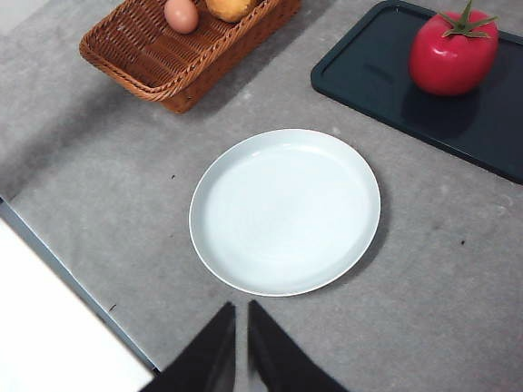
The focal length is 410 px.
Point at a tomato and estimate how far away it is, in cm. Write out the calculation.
Location: (453, 50)
Edges: (422, 27), (486, 73)
Apparent size = √((486 − 422)² + (73 − 27)²) = 79 px
Physical size ≈ 7.3 cm
Distance from the camera = focal length × physical size / apparent size = 410 × 7.3 / 79 = 37.9 cm
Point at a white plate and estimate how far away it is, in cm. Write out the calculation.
Location: (283, 218)
Edges: (190, 212), (379, 212)
Apparent size = 379 − 190 = 189 px
Physical size ≈ 18.3 cm
Distance from the camera = focal length × physical size / apparent size = 410 × 18.3 / 189 = 39.7 cm
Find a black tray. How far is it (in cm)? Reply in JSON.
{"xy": [478, 126], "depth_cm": 39.7}
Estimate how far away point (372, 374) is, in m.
0.323
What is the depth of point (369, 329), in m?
0.339
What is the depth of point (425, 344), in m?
0.324
